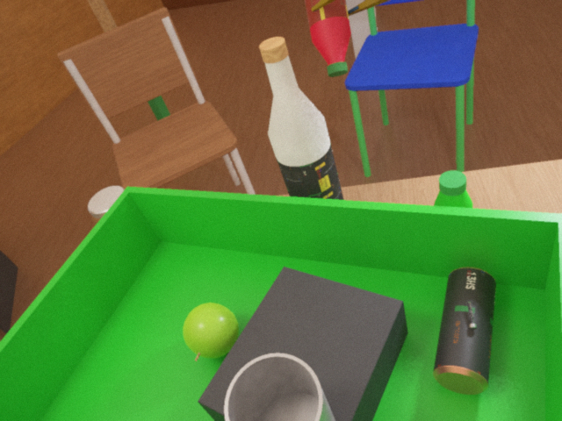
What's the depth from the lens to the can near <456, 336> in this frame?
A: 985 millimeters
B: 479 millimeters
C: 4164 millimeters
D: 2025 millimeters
B
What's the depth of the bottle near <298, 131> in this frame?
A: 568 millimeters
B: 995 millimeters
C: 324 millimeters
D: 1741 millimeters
A
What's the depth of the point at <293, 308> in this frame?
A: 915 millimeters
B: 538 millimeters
B
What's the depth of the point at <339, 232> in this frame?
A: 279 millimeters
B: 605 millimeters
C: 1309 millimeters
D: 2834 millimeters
B
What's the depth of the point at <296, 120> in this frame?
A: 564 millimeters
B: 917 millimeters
A
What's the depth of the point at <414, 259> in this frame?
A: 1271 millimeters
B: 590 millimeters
B
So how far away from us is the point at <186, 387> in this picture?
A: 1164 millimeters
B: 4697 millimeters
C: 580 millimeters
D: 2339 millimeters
C
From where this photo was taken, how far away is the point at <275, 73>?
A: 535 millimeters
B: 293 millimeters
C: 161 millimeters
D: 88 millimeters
A
